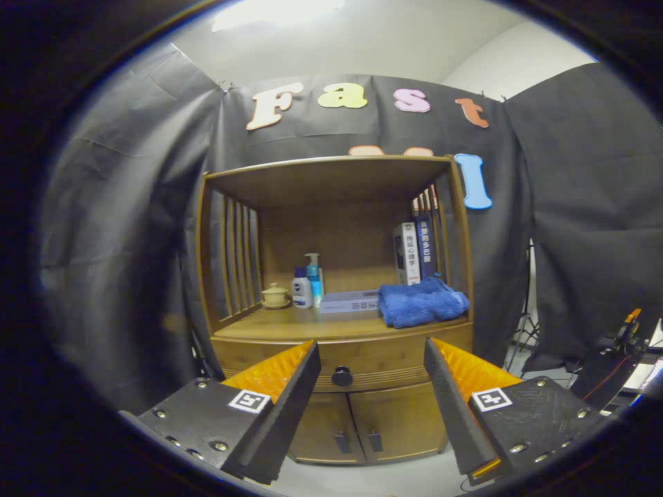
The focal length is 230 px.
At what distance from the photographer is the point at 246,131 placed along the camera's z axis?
0.838m

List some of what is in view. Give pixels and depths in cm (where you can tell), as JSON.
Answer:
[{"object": "cabinet", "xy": [343, 386]}, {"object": "cup", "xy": [275, 296], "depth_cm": 58.3}, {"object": "drawer", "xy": [371, 359], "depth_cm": 32.2}, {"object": "flat book", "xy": [350, 301], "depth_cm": 51.8}, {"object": "blue towel", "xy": [420, 301], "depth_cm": 34.5}]

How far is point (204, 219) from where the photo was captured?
0.402m

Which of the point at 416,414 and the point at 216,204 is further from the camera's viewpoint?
the point at 216,204

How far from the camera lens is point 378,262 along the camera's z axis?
27.75 inches

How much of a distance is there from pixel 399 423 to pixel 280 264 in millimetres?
607

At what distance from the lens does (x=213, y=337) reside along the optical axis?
1.154 ft

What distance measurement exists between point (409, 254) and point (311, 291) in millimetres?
287

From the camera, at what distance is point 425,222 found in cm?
52.0

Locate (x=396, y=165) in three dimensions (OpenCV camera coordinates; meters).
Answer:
(0.125, -0.196, 0.417)

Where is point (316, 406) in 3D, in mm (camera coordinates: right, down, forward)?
(-48, 336, 325)

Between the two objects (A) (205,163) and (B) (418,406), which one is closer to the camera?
(B) (418,406)

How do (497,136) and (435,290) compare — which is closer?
(435,290)

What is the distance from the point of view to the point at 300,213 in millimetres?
730

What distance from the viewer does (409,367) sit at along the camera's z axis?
12.32 inches

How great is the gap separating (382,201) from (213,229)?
1.792ft

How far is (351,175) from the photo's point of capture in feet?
1.562

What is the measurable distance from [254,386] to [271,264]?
0.663 meters
